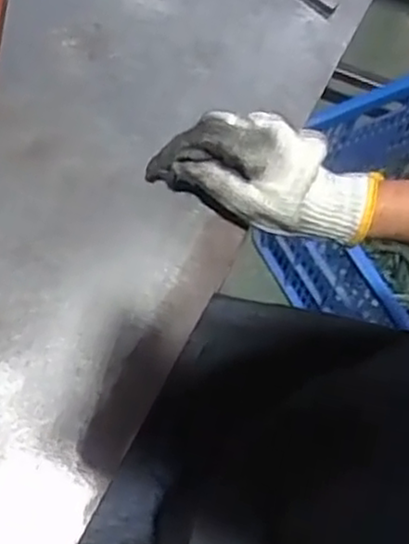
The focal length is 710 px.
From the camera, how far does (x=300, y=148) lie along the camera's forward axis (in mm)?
487

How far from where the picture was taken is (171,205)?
0.52 m

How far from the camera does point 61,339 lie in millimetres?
474

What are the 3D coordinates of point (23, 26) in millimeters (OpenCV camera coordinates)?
(-149, -204, 561)

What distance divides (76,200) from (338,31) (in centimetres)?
26.3

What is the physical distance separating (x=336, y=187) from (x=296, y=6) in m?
0.19

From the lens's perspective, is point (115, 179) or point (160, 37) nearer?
point (115, 179)

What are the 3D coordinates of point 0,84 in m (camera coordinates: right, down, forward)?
(-0.160, -0.148, 0.535)

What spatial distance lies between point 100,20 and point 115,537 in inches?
19.13

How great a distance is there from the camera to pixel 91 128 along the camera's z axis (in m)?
0.53

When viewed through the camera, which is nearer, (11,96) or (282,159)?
(282,159)

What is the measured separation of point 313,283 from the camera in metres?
1.14

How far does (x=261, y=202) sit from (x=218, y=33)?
7.03 inches

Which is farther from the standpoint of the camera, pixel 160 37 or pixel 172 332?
pixel 160 37

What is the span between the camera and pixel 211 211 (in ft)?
1.72

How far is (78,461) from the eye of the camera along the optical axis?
18.06 inches

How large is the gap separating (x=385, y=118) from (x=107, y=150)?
2.359ft

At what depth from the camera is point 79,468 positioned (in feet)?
1.50

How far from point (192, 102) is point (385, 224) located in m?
0.17

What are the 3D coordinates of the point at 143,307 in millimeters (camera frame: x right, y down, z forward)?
(-43, 24, 492)

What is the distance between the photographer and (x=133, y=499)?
73.6cm
